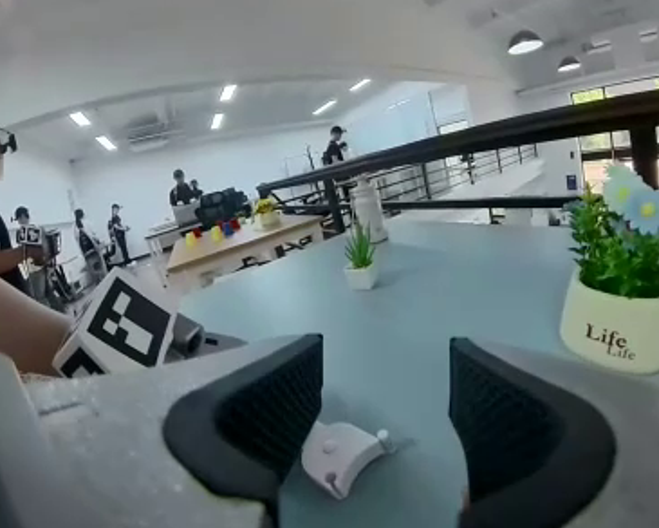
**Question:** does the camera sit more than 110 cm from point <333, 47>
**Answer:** Yes.

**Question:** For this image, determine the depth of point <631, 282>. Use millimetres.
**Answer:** 142 mm.

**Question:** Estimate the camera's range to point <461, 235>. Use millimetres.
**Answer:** 615 mm.

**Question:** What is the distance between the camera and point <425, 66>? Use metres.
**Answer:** 3.328 m.

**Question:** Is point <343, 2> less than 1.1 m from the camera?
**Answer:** No.

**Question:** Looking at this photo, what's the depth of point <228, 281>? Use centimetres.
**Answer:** 79.7 cm.

